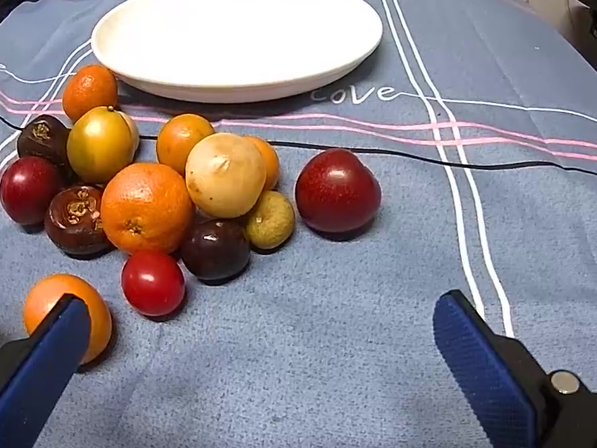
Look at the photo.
How about the red fruit at (337,195), does it exceed 1.9 centimetres across? Answer: yes
how far apart the white plate at (221,37) and the large orange at (91,89)
(Unit: cm) Answer: 14.9 centimetres
Compute the depth of the red fruit at (337,195) in camera coordinates. (Unit: cm) Answer: 18.8 centimetres
whats closer to the camera the large orange at (91,89) or the white plate Answer: the large orange
